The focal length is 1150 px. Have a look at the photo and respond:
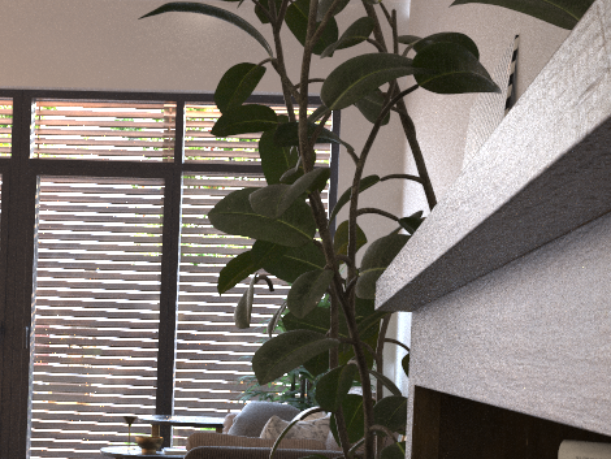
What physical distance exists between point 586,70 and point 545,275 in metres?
0.29

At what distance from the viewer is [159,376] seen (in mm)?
8087

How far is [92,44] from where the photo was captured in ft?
27.1

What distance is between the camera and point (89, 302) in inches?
324

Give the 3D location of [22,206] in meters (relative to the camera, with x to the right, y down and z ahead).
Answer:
(-2.03, -0.17, 8.24)

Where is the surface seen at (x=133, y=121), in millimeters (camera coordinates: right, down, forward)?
(-1242, -771, 8373)

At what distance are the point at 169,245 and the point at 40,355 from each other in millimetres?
1236

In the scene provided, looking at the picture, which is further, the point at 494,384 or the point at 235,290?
the point at 235,290

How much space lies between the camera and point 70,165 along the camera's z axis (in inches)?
326

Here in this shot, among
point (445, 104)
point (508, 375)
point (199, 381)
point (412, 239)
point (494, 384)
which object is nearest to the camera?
point (508, 375)

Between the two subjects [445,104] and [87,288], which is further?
[87,288]

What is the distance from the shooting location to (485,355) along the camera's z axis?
83 centimetres

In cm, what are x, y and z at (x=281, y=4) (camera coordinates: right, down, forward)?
(-5, -46, 248)

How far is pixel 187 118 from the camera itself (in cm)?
837

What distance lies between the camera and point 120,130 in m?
8.36

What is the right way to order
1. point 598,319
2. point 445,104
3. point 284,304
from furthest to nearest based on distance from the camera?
point 445,104 → point 284,304 → point 598,319

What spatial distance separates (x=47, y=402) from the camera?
8.15 metres

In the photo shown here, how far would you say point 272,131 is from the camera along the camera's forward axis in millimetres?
2752

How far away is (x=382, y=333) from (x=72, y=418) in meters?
6.14

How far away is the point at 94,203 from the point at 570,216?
314 inches

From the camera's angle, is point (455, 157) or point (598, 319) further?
point (455, 157)

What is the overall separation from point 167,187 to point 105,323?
1062mm

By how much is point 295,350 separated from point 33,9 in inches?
280
